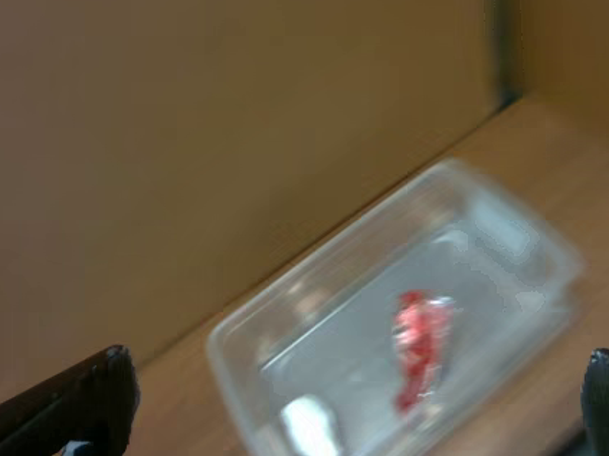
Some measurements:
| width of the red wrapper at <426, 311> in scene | 5.1 cm |
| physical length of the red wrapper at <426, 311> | 12.1 cm |
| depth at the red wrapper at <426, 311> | 49.3 cm |
